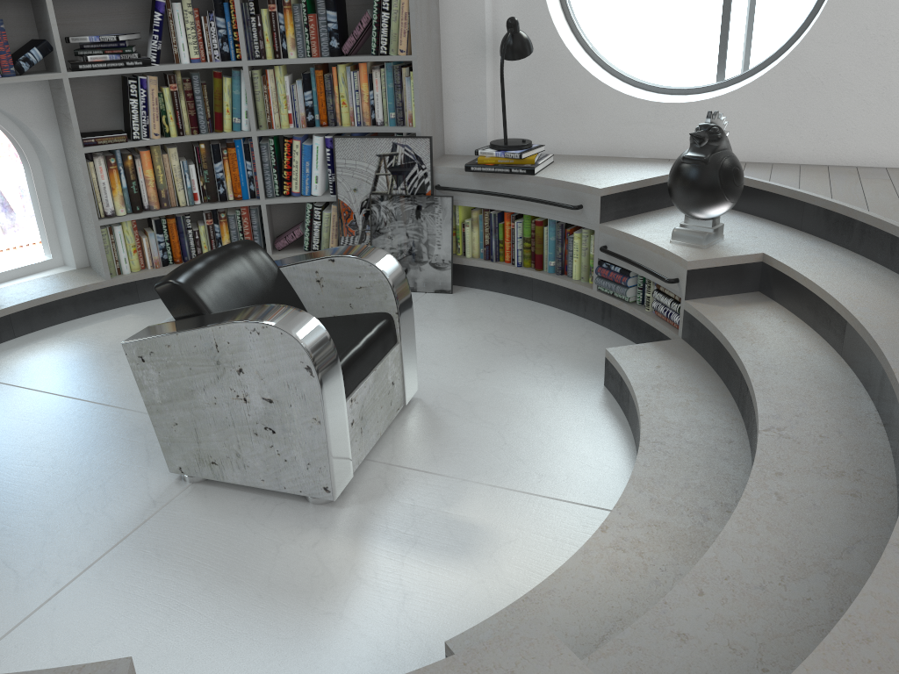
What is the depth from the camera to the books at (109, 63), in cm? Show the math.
Opposite edges: (68, 66), (151, 60)
Physical size across the line of sight ~ 44.5 cm
Size in the image = sqrt((151 - 68)**2 + (66 - 60)**2) = 83 px
Focal length ~ 780 px
Depth = focal length * physical size / size in the image = 780 * 44.5 / 83 = 418.2 cm
